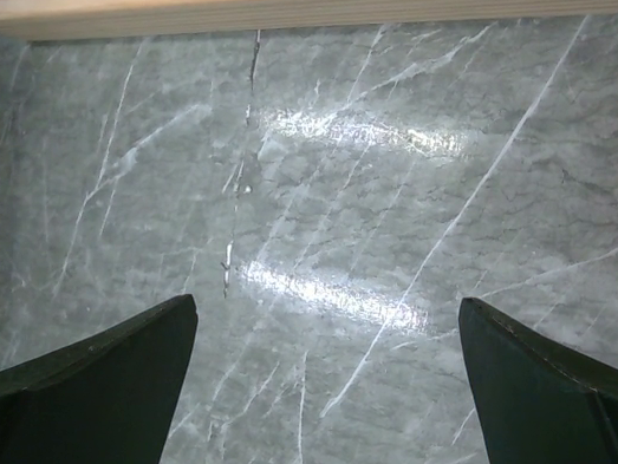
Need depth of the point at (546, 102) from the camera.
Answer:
Roughly 25.4 centimeters.
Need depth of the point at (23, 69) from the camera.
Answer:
Roughly 46.0 centimeters.
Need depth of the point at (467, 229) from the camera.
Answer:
Roughly 27.7 centimeters.
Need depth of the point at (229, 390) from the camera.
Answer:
Roughly 36.8 centimeters.
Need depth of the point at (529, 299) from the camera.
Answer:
Roughly 26.3 centimeters.
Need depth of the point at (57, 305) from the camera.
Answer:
Roughly 45.9 centimeters.
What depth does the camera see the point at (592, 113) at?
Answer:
24.4 centimeters, roughly.
